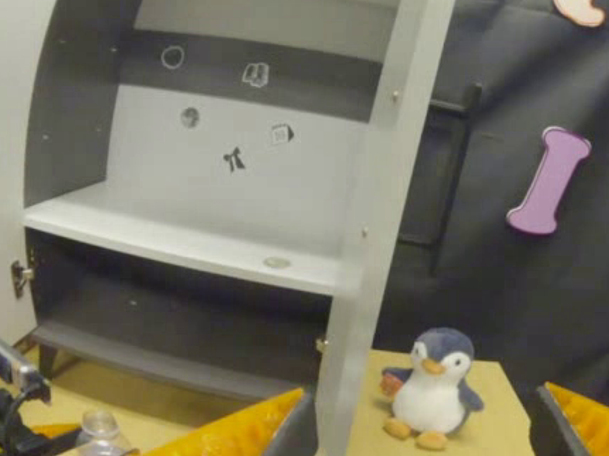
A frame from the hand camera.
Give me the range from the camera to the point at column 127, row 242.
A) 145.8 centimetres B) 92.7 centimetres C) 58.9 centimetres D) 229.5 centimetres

C)

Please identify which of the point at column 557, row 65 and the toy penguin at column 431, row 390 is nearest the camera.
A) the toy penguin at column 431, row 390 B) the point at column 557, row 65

A)

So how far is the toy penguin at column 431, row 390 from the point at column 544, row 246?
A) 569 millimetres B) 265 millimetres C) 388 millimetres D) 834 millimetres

A)

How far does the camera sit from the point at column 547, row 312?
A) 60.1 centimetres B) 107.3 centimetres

B)

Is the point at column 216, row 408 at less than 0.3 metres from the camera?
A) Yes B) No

B)

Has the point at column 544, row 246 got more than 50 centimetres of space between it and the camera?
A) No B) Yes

B)

